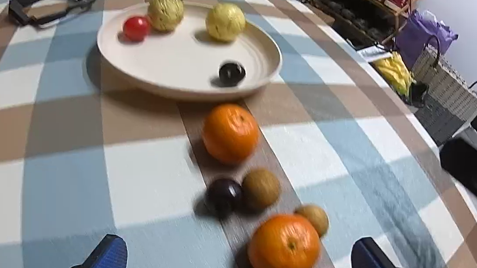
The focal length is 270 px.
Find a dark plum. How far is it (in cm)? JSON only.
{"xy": [232, 74], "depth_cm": 27.7}
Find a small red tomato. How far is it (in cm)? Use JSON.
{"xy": [135, 27], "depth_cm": 28.8}
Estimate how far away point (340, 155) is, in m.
0.279
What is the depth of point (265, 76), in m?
0.310
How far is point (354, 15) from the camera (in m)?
1.661
